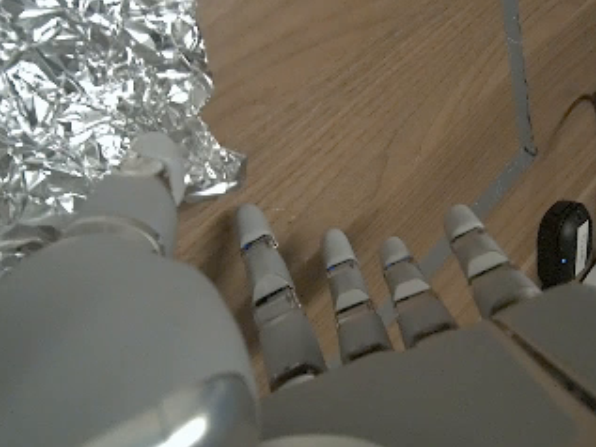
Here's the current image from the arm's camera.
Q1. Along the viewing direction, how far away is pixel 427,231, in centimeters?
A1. Roughly 30.4 centimeters.

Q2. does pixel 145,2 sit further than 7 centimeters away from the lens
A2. Yes.

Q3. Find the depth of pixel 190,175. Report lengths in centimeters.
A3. Roughly 16.8 centimeters.

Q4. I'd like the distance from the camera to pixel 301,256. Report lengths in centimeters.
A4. Roughly 24.3 centimeters.

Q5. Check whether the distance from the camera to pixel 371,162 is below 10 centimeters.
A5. No.

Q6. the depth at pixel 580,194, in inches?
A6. Roughly 17.2 inches.

